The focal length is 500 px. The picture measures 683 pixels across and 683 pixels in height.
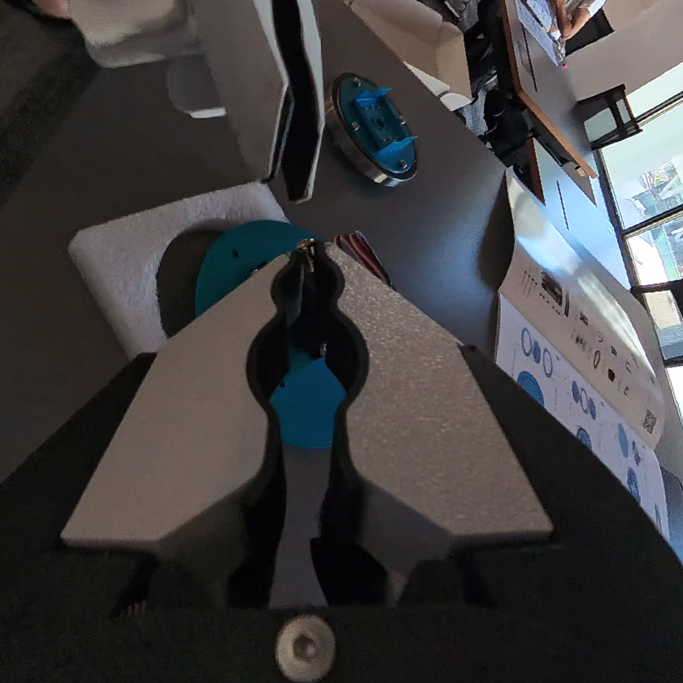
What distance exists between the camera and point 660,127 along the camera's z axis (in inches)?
178.13

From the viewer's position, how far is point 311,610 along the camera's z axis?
0.181ft

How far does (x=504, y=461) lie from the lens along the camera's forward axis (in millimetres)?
77

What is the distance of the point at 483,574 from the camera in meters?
0.064

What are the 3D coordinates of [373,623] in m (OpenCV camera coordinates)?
(0.003, 0.029, 0.055)

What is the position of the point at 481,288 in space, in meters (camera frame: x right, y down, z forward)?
(0.119, -0.048, 0.440)

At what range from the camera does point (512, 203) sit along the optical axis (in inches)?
21.09

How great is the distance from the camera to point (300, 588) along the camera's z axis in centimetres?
22.5

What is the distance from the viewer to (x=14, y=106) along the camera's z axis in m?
1.391

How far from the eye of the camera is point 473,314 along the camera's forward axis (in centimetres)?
41.4

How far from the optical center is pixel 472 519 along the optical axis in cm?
7.0
